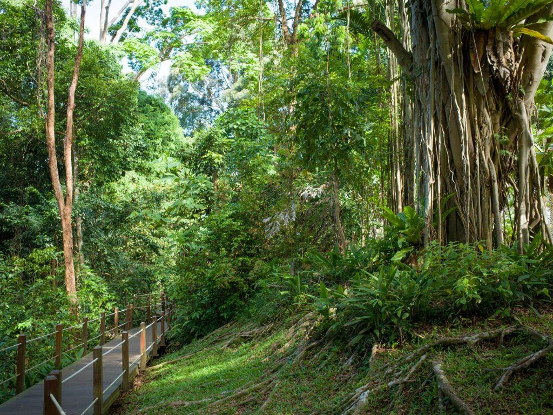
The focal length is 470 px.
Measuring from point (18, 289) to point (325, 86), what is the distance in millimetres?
7543

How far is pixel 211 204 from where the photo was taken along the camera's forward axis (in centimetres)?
1238

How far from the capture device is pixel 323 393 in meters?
3.85

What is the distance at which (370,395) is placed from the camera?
3.30 meters

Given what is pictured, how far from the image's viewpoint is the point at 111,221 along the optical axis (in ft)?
48.7

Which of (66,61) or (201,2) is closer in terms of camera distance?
(66,61)

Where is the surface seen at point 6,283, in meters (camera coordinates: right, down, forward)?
(-5.15, 1.44, 8.89)

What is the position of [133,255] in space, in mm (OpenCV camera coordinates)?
(-4772, 1596, 15713)

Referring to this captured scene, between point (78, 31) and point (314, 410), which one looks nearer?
point (314, 410)

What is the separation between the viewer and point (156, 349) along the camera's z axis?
9.37 metres

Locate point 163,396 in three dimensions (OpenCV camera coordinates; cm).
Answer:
(-138, 230, 576)

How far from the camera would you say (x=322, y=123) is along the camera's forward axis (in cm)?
723

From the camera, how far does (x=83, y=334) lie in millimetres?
8126

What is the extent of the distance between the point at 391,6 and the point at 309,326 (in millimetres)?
4292

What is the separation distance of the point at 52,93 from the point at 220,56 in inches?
449

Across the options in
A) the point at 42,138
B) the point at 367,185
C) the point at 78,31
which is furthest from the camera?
the point at 78,31

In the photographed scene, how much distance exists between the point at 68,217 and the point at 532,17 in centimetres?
1045

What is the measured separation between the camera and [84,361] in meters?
7.60

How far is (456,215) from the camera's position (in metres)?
5.03

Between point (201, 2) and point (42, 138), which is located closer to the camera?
point (42, 138)

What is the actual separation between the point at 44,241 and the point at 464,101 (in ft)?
40.1

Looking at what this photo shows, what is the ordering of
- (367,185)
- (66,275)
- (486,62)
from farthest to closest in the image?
(66,275), (367,185), (486,62)

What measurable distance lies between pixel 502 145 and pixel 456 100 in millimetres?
688
